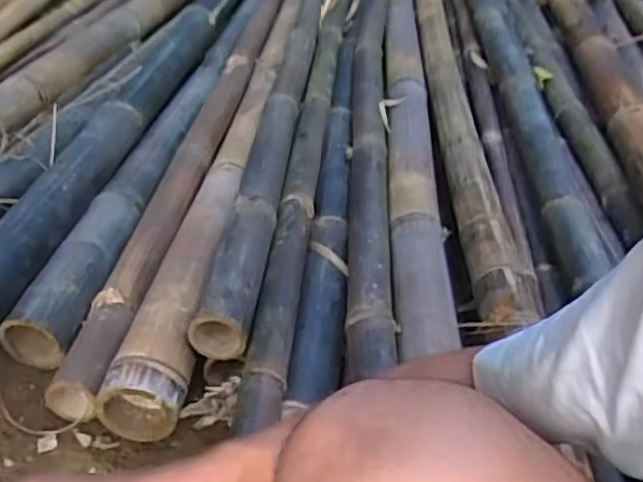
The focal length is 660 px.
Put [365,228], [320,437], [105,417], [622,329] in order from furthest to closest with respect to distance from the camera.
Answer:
1. [365,228]
2. [105,417]
3. [622,329]
4. [320,437]

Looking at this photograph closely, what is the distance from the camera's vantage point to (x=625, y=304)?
12.81 inches

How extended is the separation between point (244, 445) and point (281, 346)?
1.348ft

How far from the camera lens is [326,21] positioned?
1.852m

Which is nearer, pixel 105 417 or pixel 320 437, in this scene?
pixel 320 437

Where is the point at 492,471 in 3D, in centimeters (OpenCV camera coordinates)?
(6.5, 8.9, 25.8)

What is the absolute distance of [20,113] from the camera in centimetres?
131.8

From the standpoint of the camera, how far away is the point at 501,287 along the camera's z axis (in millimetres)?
944

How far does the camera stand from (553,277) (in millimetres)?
1142

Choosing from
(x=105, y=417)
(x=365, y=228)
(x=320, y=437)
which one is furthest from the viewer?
(x=365, y=228)

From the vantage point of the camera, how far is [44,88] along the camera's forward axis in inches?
57.10

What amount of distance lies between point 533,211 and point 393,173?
27.7cm

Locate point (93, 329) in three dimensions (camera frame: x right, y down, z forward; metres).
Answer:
(-0.300, 0.117, 0.838)

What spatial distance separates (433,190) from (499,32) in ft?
2.789

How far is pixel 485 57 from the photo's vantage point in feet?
5.789

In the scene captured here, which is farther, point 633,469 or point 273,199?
point 273,199

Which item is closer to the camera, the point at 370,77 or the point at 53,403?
the point at 53,403

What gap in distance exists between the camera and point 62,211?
989mm

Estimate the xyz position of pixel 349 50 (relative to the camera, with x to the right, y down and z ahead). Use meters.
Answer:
(0.070, -0.489, 1.704)

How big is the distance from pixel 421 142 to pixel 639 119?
485 mm

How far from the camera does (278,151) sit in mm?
1161

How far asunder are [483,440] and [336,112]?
1.215 m

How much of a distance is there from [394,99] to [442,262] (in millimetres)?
557
